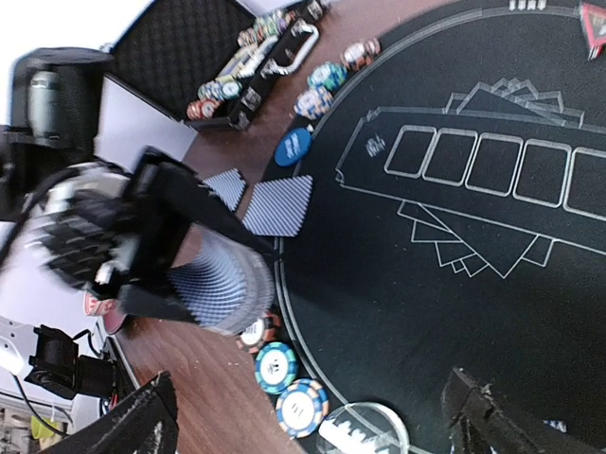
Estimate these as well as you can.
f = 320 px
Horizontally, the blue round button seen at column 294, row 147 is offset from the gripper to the left.
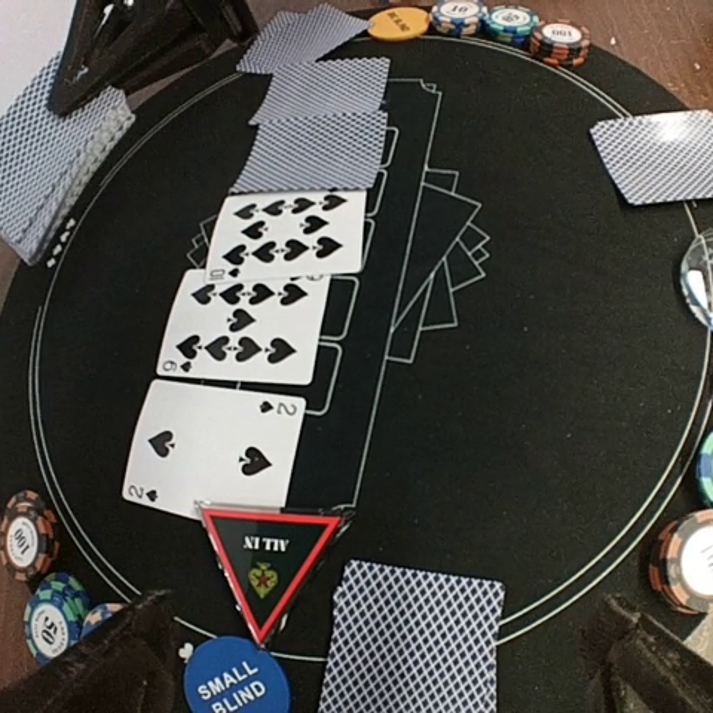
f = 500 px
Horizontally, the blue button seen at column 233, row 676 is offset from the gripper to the left.
